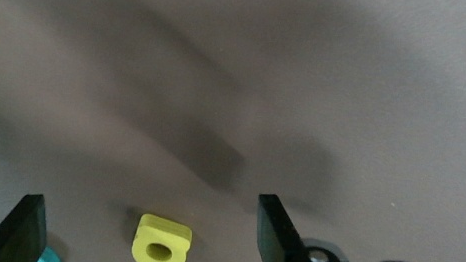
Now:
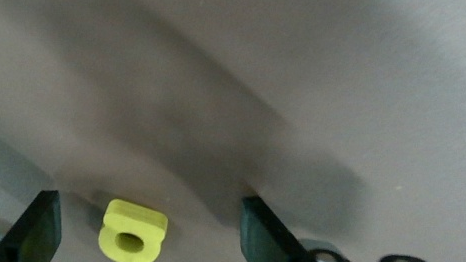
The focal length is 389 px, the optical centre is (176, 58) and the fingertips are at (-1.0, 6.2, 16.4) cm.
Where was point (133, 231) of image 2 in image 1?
[162, 242]
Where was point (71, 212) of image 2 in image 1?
[107, 226]
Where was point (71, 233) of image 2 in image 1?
[106, 244]
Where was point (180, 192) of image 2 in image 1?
[203, 207]
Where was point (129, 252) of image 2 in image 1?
[159, 260]
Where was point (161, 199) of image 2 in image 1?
[186, 214]
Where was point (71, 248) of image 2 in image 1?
[105, 258]
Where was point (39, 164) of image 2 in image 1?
[80, 182]
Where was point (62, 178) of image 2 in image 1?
[100, 194]
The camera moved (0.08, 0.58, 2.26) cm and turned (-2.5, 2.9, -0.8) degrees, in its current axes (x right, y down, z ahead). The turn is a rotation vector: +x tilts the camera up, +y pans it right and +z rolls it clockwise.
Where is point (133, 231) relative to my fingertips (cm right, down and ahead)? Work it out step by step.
Same point in image 1: (162, 242)
Lens distortion: small
Without the rotation = (162, 242) rotated by (2.5, -2.9, 0.8) degrees = (140, 222)
Shift in y = 222 − 231 = -9 px, too small to triangulate
Estimated depth ≈ 15.0 cm
Right of the camera = (x − centre x) × depth ÷ focal length = (133 − 176) × 15.0 ÷ 389 = -1.7 cm
Down from the camera = (y − centre y) × depth ÷ focal length = (231 − 58) × 15.0 ÷ 389 = 6.7 cm
Offset = (right, down, depth) − fingertips = (-1.7, 6.7, 15.0) − (-1.0, 6.2, 16.4) = (-0.7, 0.5, -1.4) cm
Between the fingers? yes
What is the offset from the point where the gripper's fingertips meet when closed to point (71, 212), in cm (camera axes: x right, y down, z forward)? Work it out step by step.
Same point in image 1: (107, 226)
Lens distortion: small
Without the rotation = (107, 226) rotated by (2.5, -2.9, 0.8) degrees = (86, 207)
Shift in x = 86 − 71 = 15 px
Pixels from centre = 86 − 176 = -90 px
Depth = (focal length × move right − pixels from centre × move ahead) ÷ shift = (389 × 0.08 − (-90) × 2.26) ÷ 15 = (31.12 − (-203.4)) ÷ 15 = 234.52 ÷ 15 = 15.6 cm
Right of the camera = (x − centre x) × depth ÷ focal length = (71 − 176) × 15.6 ÷ 389 = -4.2 cm
Down from the camera = (y − centre y) × depth ÷ focal length = (212 − 58) × 15.6 ÷ 389 = 6.2 cm
Offset = (right, down, depth) − fingertips = (-4.2, 6.2, 15.6) − (-1.0, 6.2, 16.4) = (-3.2, 0.0, -0.8) cm
Between the fingers? maybe
